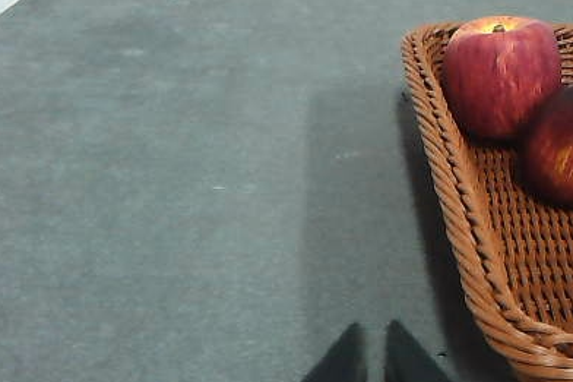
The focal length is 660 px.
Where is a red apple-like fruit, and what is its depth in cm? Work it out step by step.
Pixel: (500, 72)
Endpoints: (501, 16), (501, 139)
Span in pixels = 139 − 16 = 123 px
Actual span ≈ 7.1 cm
Depth = focal length × actual span / span in pixels = 660 × 7.1 / 123 = 38.1 cm
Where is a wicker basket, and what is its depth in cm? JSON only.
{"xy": [543, 268], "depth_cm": 31.0}
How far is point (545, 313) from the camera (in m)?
0.285
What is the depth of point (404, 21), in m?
0.613
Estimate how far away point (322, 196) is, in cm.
36.4
